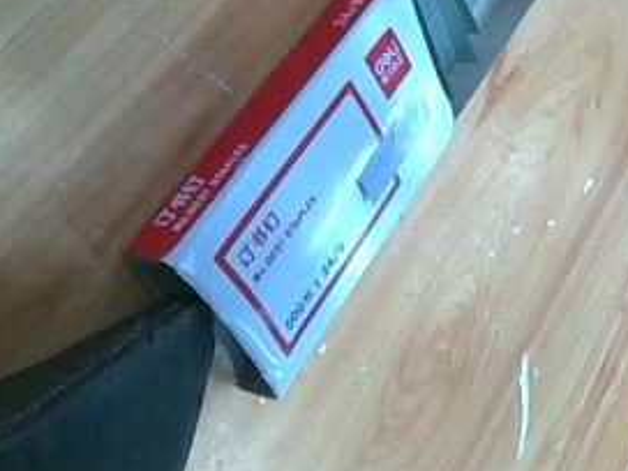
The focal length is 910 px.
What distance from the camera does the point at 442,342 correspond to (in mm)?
223

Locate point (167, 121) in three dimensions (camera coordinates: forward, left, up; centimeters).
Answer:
(14.7, 2.3, 1.8)

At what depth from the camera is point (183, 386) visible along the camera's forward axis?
0.144 metres

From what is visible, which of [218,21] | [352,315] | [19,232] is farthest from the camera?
[352,315]

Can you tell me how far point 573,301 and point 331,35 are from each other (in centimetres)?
15.6

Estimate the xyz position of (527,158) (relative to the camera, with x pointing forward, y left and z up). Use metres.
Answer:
(0.243, -0.059, 0.021)

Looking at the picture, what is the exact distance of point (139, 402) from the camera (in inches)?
4.96

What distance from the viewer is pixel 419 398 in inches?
8.63

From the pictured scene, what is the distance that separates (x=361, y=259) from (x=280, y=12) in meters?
0.047

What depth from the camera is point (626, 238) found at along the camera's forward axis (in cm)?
31.0

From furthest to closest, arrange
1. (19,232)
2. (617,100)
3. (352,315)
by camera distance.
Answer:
(617,100)
(352,315)
(19,232)

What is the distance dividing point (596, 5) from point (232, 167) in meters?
0.161

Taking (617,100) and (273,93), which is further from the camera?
(617,100)

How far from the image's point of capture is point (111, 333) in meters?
0.130

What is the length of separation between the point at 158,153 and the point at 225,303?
26mm

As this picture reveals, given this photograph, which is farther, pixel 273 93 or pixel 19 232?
pixel 273 93

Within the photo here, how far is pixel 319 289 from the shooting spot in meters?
0.163

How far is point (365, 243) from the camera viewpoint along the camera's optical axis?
6.75 inches

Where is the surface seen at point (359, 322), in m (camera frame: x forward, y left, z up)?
(0.196, -0.010, -0.018)

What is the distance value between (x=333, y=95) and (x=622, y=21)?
0.527 feet

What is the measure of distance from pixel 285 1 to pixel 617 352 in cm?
21.4

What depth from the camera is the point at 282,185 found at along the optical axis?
0.152m
